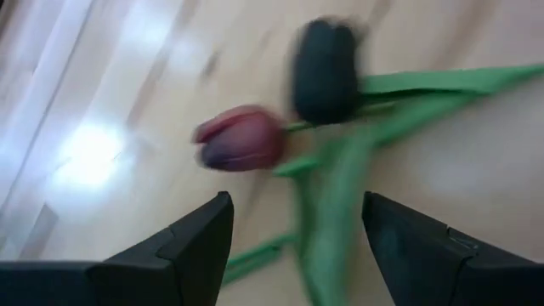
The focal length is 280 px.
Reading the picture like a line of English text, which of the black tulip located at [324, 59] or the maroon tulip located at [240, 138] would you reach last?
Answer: the black tulip
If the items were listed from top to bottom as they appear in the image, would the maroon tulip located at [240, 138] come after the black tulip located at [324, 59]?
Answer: yes
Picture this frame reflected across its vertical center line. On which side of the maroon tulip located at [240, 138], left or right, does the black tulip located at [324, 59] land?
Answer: left
